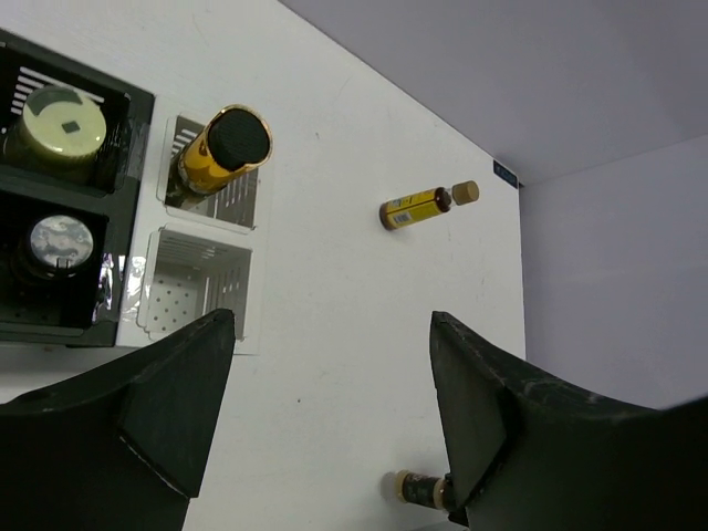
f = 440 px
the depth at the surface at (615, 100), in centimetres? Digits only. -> 74.2
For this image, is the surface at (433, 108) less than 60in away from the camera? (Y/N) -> Y
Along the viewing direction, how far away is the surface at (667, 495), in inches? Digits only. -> 1.7
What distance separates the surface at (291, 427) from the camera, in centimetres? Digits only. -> 50.7
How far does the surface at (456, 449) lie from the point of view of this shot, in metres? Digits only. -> 0.111
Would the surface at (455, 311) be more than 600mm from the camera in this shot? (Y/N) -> Y
